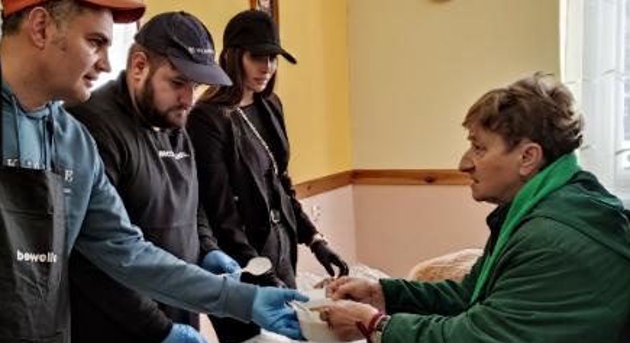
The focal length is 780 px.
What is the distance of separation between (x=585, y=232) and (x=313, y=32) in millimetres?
3504

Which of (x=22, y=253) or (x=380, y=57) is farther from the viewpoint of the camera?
(x=380, y=57)

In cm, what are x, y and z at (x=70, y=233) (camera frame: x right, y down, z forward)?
(-55, 14, 171)

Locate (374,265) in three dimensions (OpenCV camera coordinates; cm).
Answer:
(39, 64, 527)

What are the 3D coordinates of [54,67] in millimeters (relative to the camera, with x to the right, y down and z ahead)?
(-532, -213, 1563)

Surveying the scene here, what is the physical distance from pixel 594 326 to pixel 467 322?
0.67ft

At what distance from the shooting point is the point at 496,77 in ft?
15.6

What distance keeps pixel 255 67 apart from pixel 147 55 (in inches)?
30.0

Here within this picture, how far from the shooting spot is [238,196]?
110 inches

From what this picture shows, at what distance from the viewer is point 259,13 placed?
289cm

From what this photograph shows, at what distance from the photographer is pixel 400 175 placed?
5.03m

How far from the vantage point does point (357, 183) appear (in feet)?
17.0

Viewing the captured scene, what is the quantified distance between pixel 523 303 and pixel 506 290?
41 millimetres

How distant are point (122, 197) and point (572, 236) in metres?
1.20

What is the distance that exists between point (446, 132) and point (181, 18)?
292 cm

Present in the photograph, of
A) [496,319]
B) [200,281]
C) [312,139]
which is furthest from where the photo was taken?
[312,139]

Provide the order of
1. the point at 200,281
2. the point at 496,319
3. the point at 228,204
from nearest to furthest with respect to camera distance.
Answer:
the point at 496,319 < the point at 200,281 < the point at 228,204

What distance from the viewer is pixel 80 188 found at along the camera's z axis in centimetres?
171

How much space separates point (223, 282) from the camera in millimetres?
1898

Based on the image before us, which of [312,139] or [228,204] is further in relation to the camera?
[312,139]

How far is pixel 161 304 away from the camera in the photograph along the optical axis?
7.26 ft

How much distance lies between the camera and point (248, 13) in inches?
112

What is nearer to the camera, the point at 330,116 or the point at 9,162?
the point at 9,162
